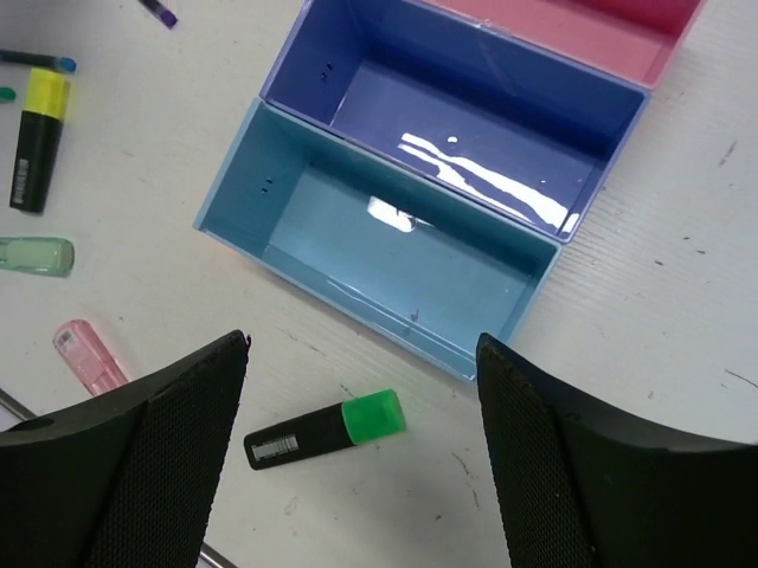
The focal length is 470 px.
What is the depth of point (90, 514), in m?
0.069
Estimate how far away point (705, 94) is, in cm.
25.4
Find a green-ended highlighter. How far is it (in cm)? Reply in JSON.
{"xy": [38, 255], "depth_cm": 33.9}
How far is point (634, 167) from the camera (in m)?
0.261
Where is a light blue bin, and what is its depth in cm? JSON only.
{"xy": [419, 263], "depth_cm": 28.3}
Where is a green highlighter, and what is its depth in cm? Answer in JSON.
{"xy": [359, 420], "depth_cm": 27.8}
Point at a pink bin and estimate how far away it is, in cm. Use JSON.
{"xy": [628, 38], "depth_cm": 26.0}
